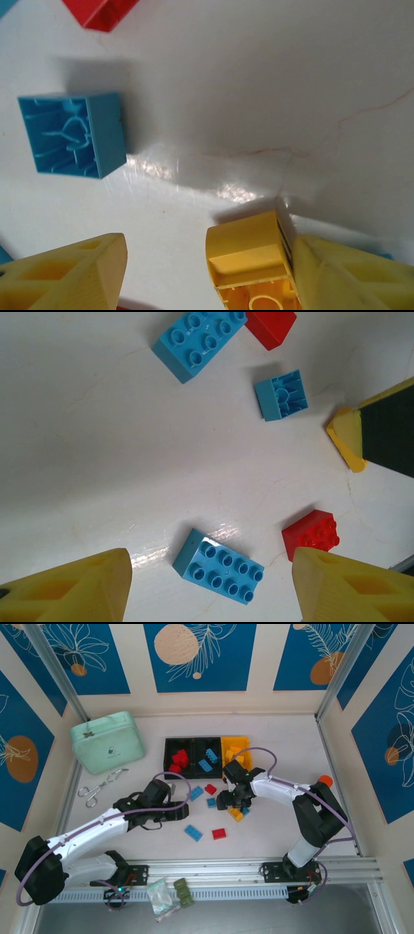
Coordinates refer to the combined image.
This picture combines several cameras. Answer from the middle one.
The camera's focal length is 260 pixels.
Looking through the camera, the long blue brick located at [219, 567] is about 18.0 centimetres away.
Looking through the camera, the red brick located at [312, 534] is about 22.1 centimetres away.
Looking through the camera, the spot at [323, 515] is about 23.4 centimetres away.
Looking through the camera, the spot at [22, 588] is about 6.5 centimetres away.
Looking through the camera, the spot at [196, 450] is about 18.7 centimetres away.
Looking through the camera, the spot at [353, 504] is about 27.7 centimetres away.
